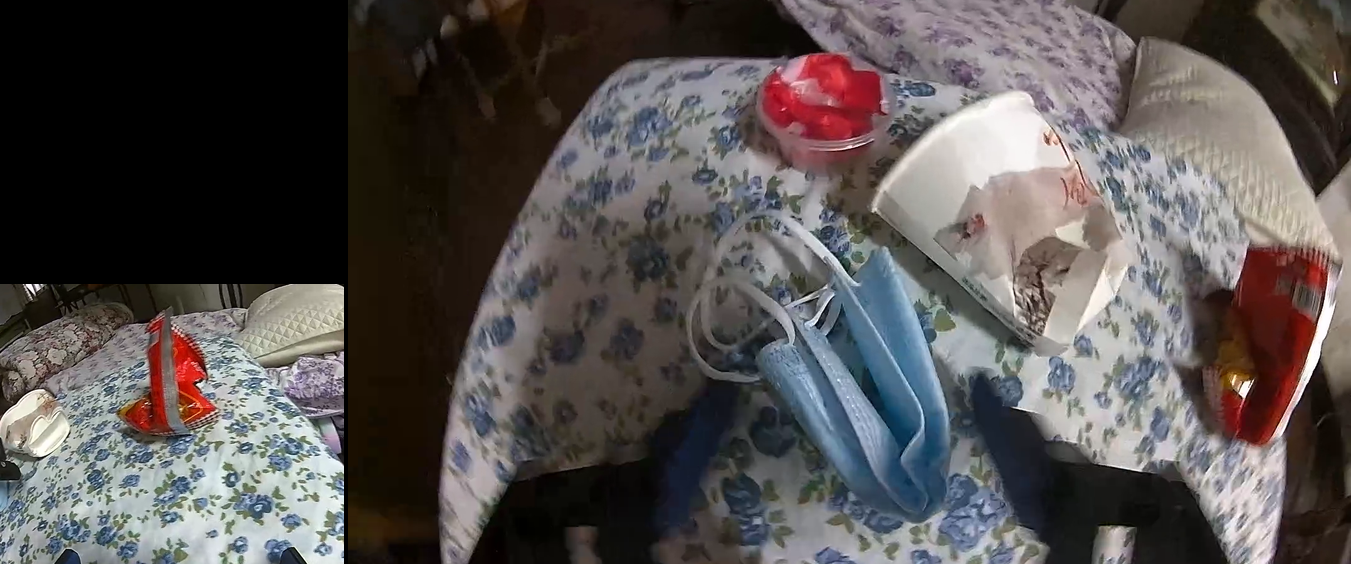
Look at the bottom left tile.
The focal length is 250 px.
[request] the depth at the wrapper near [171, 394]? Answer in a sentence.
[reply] The z-distance from the camera to the wrapper near [171, 394] is 183 millimetres.
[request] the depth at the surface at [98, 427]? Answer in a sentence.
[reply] The z-distance from the camera to the surface at [98, 427] is 255 millimetres.
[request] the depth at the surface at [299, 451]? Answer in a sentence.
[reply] The z-distance from the camera to the surface at [299, 451] is 155 millimetres.
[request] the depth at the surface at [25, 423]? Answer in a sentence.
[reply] The z-distance from the camera to the surface at [25, 423] is 257 millimetres.
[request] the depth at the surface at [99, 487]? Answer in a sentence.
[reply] The z-distance from the camera to the surface at [99, 487] is 184 millimetres.
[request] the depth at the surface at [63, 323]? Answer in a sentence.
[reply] The z-distance from the camera to the surface at [63, 323] is 1323 millimetres.
